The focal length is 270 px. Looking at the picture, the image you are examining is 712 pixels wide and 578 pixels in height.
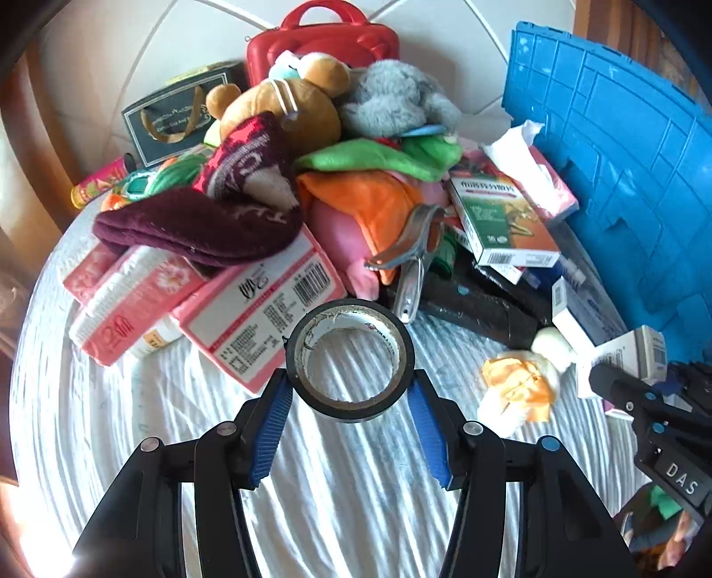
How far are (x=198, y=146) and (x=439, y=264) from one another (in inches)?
16.62

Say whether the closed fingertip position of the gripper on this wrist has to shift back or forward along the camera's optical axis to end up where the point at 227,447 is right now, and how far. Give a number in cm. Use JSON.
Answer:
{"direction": "back", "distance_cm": 6.4}

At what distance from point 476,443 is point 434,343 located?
0.568 ft

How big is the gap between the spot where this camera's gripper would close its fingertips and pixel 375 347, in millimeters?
109

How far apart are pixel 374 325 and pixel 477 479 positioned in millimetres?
82

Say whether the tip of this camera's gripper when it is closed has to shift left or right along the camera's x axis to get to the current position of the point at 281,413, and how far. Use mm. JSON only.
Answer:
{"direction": "left", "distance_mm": 27}

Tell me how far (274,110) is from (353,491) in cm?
31.0

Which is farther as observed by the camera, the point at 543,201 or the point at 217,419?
the point at 543,201

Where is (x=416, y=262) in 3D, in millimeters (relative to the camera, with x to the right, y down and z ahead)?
(54, -33, 221)

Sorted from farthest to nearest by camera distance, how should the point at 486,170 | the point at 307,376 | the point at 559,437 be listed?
the point at 486,170, the point at 559,437, the point at 307,376

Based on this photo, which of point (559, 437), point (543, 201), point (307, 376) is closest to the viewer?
point (307, 376)

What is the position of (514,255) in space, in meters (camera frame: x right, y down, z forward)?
(0.141, -0.041, 0.204)

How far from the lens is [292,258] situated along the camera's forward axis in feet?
0.619

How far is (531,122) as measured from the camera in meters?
0.186

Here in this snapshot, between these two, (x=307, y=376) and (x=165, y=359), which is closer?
(x=307, y=376)

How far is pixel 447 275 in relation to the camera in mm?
247

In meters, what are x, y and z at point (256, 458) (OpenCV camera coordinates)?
(-0.027, 0.045, 0.066)

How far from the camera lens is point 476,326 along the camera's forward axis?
0.224 metres

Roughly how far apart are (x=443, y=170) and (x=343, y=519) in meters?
0.318

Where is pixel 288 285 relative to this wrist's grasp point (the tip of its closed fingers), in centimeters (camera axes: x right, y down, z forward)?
(-4.4, -4.7, 5.9)

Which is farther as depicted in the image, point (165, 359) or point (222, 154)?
point (165, 359)

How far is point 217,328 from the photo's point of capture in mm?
161

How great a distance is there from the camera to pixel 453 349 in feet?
0.768

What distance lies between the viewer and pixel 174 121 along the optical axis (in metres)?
0.396

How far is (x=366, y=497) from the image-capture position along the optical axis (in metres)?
0.170

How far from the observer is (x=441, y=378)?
0.221m

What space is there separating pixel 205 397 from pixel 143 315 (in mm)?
101
